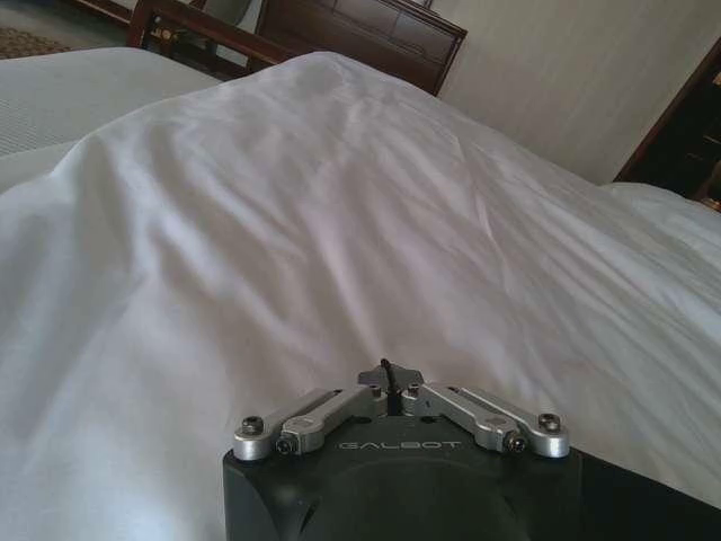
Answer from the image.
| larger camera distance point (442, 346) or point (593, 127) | Point (593, 127). |
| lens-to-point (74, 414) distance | 0.18m. |
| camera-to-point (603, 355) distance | 0.41m. |
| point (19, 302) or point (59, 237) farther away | Point (59, 237). |
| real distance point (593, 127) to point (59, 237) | 3.63m. |
